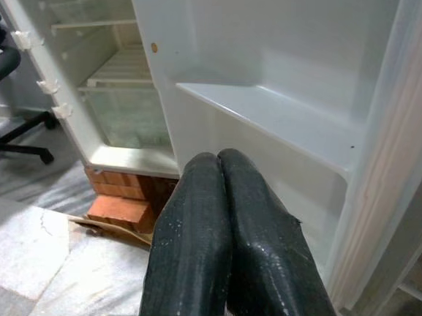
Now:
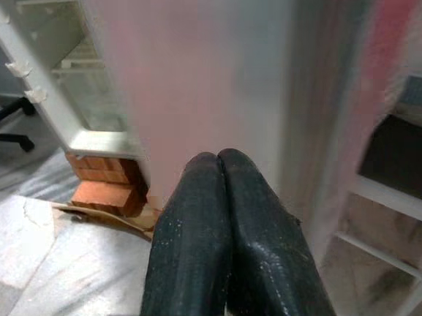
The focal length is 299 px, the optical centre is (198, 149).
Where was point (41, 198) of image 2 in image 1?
[58, 210]
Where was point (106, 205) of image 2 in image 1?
[121, 220]
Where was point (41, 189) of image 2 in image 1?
[58, 201]
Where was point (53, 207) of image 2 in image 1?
[69, 220]
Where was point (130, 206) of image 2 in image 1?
[145, 222]
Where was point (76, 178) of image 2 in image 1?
[93, 192]
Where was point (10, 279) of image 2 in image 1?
[24, 289]
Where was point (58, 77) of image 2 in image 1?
[83, 94]
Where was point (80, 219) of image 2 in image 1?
[95, 233]
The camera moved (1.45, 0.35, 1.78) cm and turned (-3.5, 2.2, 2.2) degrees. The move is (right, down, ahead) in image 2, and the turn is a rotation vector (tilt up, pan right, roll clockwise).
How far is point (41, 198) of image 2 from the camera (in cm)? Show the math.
In image 1: (58, 210)
Lens distortion: small
Corrected for the turn = (58, 210) rotated by (3.5, -2.2, -2.2) degrees = (48, 198)
Disparity in x = 48 − 41 = 7 px, too small to triangulate
Estimated depth ≈ 110.3 cm
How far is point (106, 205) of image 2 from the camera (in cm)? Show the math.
In image 1: (121, 220)
Lens distortion: small
Corrected for the turn = (121, 220) rotated by (3.5, -2.2, -2.2) degrees = (112, 205)
Disparity in x = 112 − 106 = 6 px, too small to triangulate
Estimated depth ≈ 95.2 cm
